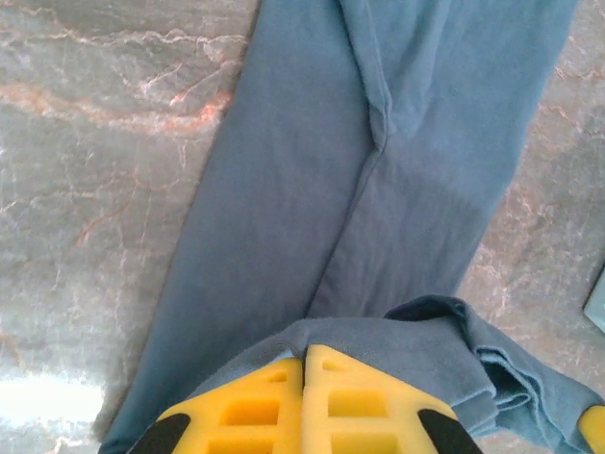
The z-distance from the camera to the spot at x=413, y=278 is 27.8 cm.
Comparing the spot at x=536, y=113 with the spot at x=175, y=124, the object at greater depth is the spot at x=536, y=113.
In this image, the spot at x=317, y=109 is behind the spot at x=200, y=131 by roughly 2.8 cm.
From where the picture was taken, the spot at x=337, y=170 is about 22.9 cm away.
